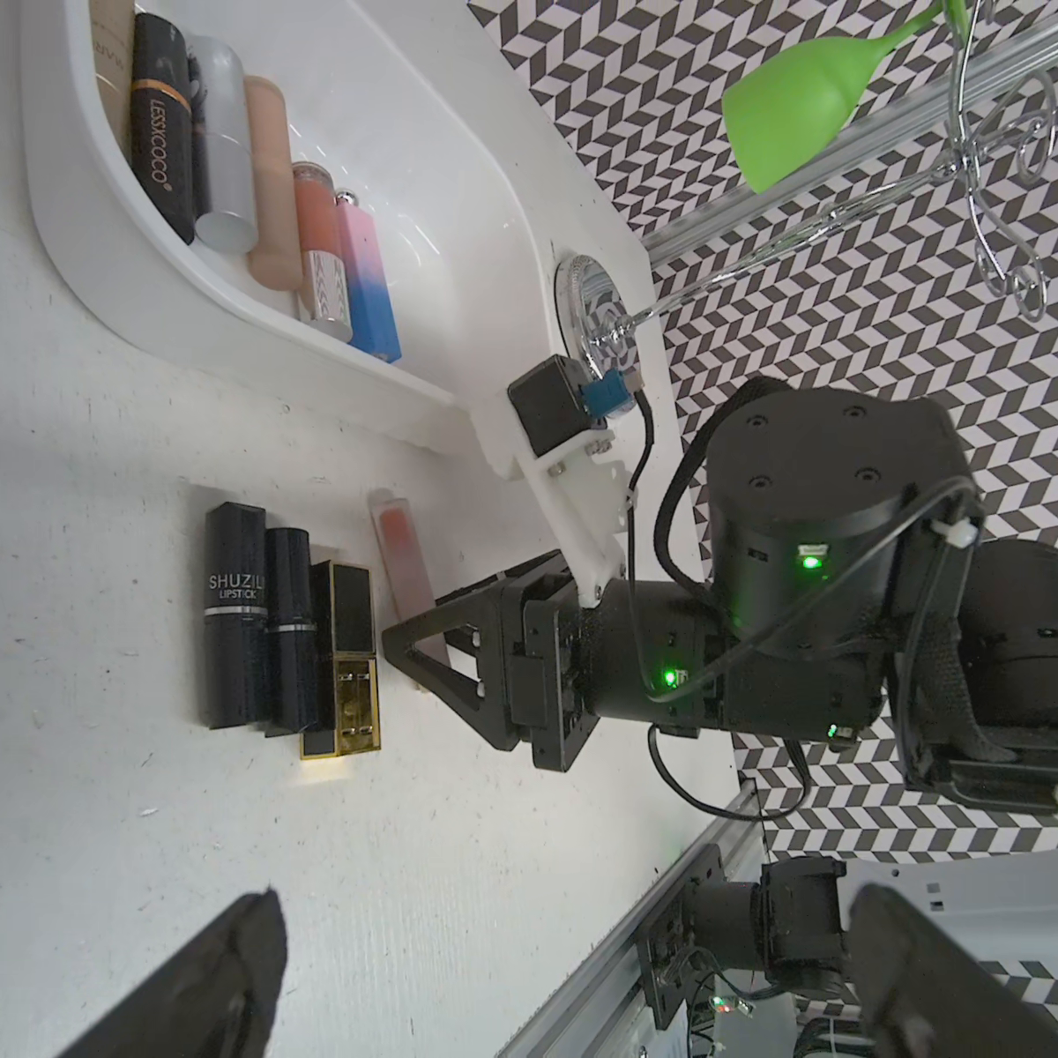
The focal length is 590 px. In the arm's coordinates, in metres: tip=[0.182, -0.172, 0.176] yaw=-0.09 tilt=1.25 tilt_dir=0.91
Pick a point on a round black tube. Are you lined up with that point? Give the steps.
Round black tube: at (293, 631)
Going straight down, the gripper lands at: (64, 891)
Offset right in the image ≈ 0.046 m
Offset up in the image ≈ 0.085 m
Image right, in the arm's axes = (cos(yaw), sin(yaw)) = (cos(-0.09), sin(-0.09)) = (0.996, -0.090)
Image up, in the arm's axes = (-sin(yaw), cos(yaw)) = (0.090, 0.996)
Move = offset right × image right + offset up × image up = 0.046 × (0.996, -0.090) + 0.085 × (0.090, 0.996) = (0.053, 0.081) m
New position = tip + move = (0.182, -0.172) + (0.053, 0.081) = (0.235, -0.091) m
Distance to move = √(0.053² + 0.081²) = 0.097 m
Lined up (within 0.02 m)? 0.097 ≥ 0.02, so no
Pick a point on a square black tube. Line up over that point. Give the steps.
Square black tube: at (235, 614)
Going straight down, the gripper lands at: (64, 891)
Offset right in the image ≈ 0.023 m
Offset up in the image ≈ 0.085 m
Image right, in the arm's axes = (cos(yaw), sin(yaw)) = (cos(-0.09), sin(-0.09)) = (0.996, -0.090)
Image up, in the arm's axes = (-sin(yaw), cos(yaw)) = (0.090, 0.996)
Move = offset right × image right + offset up × image up = 0.023 × (0.996, -0.090) + 0.085 × (0.090, 0.996) = (0.031, 0.083) m
New position = tip + move = (0.182, -0.172) + (0.031, 0.083) = (0.213, -0.089) m
Distance to move = √(0.031² + 0.083²) = 0.089 m
Lined up already (within 0.02 m)? 0.089 ≥ 0.02, so no
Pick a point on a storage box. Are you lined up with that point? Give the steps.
Storage box: at (448, 136)
Going straight down, the gripper lands at: (64, 891)
Offset right in the image ≈ 0.048 m
Offset up in the image ≈ 0.348 m
Image right, in the arm's axes = (cos(yaw), sin(yaw)) = (cos(-0.09), sin(-0.09)) = (0.996, -0.090)
Image up, in the arm's axes = (-sin(yaw), cos(yaw)) = (0.090, 0.996)
Move = offset right × image right + offset up × image up = 0.048 × (0.996, -0.090) + 0.348 × (0.090, 0.996) = (0.079, 0.342) m
New position = tip + move = (0.182, -0.172) + (0.079, 0.342) = (0.261, 0.170) m
Distance to move = √(0.079² + 0.342²) = 0.351 m
Lined up (within 0.02 m)? 0.351 ≥ 0.02, so no
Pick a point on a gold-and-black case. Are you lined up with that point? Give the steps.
Gold-and-black case: at (343, 659)
Going straight down, the gripper lands at: (64, 891)
Offset right in the image ≈ 0.070 m
Offset up in the image ≈ 0.081 m
Image right, in the arm's axes = (cos(yaw), sin(yaw)) = (cos(-0.09), sin(-0.09)) = (0.996, -0.090)
Image up, in the arm's axes = (-sin(yaw), cos(yaw)) = (0.090, 0.996)
Move = offset right × image right + offset up × image up = 0.070 × (0.996, -0.090) + 0.081 × (0.090, 0.996) = (0.077, 0.074) m
New position = tip + move = (0.182, -0.172) + (0.077, 0.074) = (0.259, -0.098) m
Distance to move = √(0.077² + 0.074²) = 0.107 m
Lined up (within 0.02 m)? 0.107 ≥ 0.02, so no
